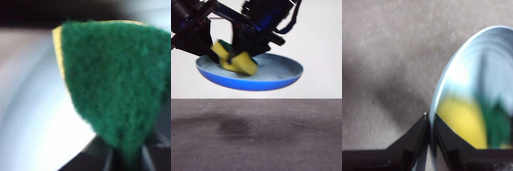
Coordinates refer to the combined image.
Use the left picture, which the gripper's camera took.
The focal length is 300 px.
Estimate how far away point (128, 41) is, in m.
0.125
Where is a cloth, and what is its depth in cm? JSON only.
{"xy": [117, 79], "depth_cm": 11.8}
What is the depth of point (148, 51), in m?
0.124
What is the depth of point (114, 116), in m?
0.112
